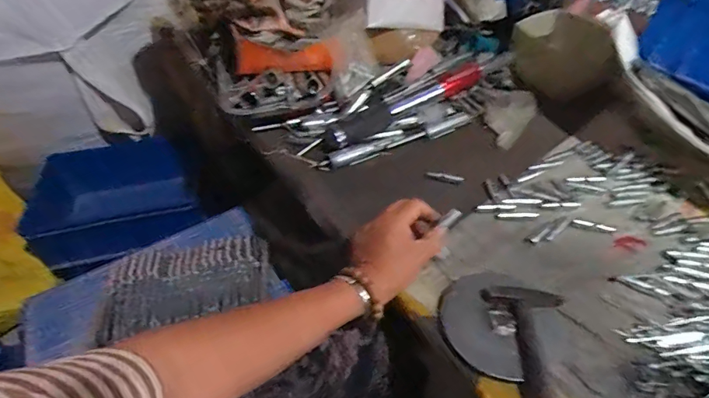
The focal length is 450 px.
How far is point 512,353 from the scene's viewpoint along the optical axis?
0.456m

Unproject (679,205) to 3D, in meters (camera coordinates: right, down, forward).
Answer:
(0.456, 0.009, 0.626)

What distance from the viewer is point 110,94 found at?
1245 mm

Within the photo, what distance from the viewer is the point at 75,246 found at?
1110mm

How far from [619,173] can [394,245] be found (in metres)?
0.402

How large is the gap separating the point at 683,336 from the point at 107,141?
1.349m

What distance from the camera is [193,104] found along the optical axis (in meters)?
1.321

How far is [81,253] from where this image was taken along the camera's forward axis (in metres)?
1.131

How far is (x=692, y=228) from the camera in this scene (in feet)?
1.947

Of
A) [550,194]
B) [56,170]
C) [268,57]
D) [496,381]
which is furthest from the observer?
[56,170]

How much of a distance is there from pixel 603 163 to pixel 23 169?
1.454 metres

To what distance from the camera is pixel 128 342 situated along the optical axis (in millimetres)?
366

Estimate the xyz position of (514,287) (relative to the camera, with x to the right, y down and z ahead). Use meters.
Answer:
(0.180, 0.099, 0.502)

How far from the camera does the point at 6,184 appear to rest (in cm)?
127.1

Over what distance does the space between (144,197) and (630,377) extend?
127.9 centimetres

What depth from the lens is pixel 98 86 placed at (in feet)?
3.967

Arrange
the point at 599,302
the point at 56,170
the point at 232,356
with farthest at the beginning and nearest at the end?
the point at 56,170, the point at 599,302, the point at 232,356

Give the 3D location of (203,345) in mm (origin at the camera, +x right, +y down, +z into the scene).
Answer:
(-131, 127, 387)

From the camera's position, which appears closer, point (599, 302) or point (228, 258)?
point (599, 302)

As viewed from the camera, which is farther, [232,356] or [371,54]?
[371,54]

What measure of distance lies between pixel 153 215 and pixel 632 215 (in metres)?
0.973

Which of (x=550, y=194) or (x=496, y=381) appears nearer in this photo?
(x=496, y=381)

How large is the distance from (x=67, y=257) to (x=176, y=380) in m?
0.960
